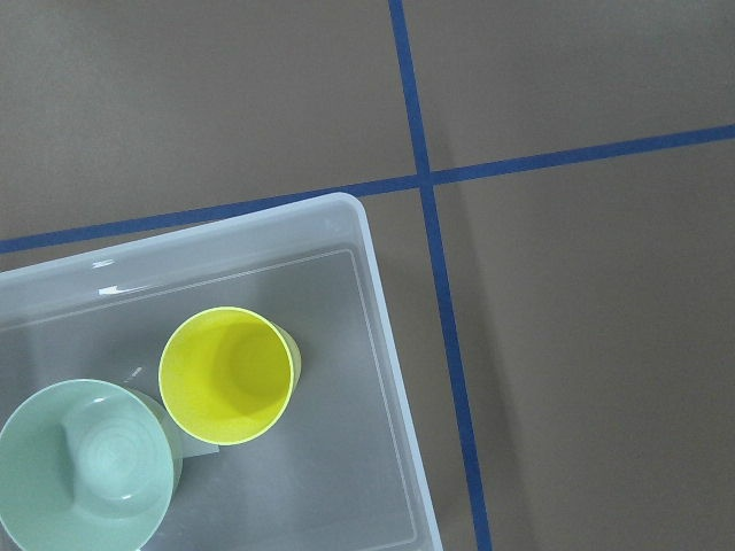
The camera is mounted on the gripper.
The depth of the yellow cup at pixel (225, 373) is 37 cm.
The distance between the lens and point (115, 260) is 32 cm.
The camera sees point (633, 230) at a depth of 39 cm.
Measured from the camera, point (226, 232) is 31 cm away.
